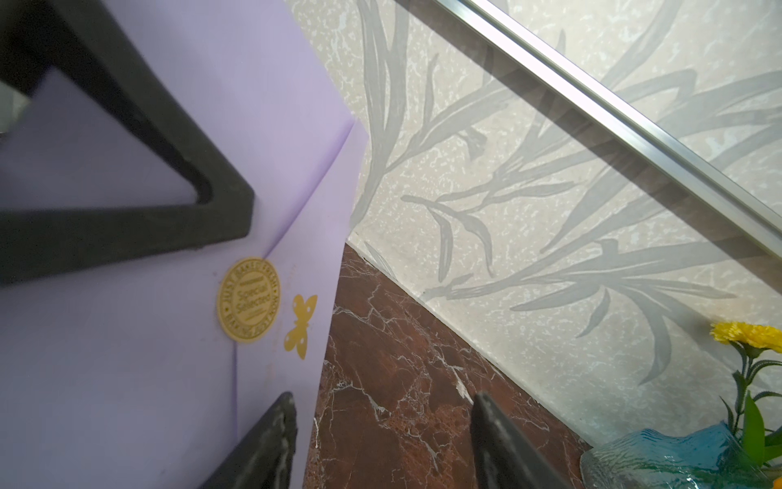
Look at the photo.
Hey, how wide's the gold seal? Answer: I'd put it at 2.2 cm.
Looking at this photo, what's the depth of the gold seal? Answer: Estimated at 8.9 cm.
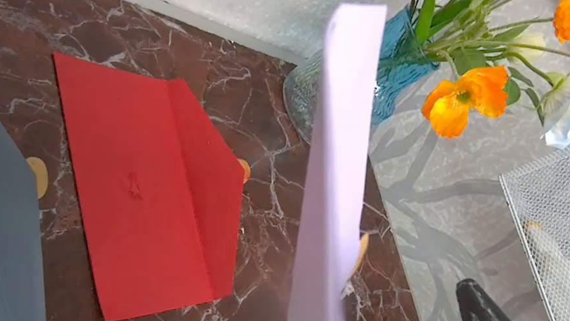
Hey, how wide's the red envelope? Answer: I'd put it at 15.1 cm.
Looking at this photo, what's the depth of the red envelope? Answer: Estimated at 40.6 cm.
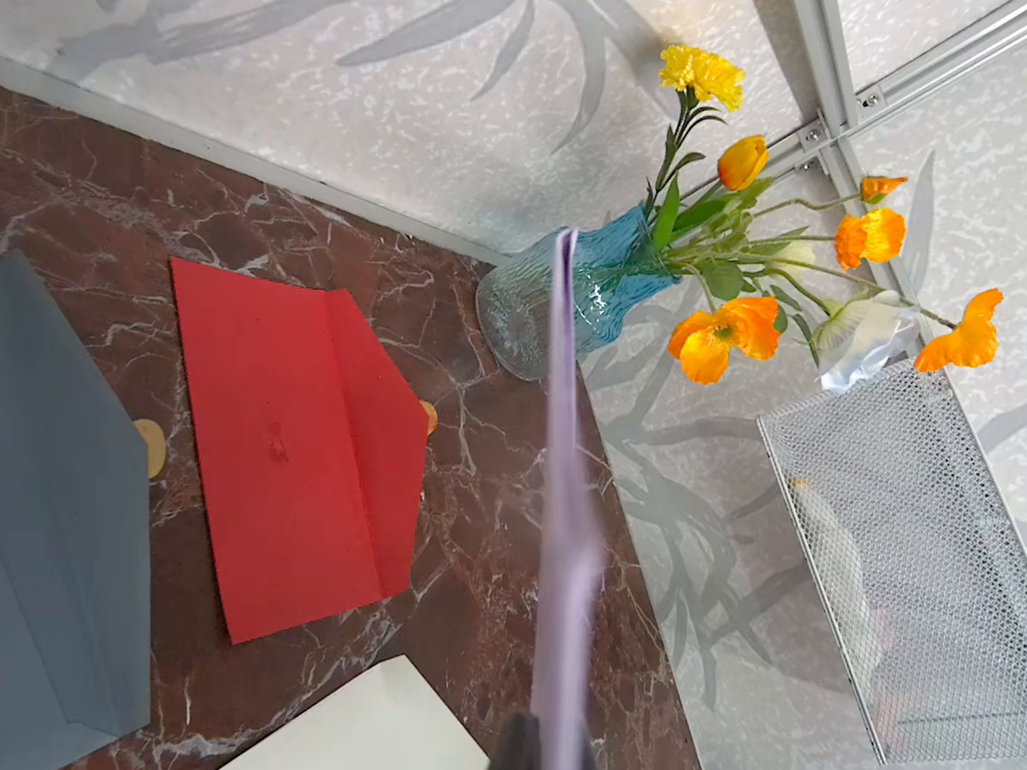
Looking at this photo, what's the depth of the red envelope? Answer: Estimated at 39.0 cm.
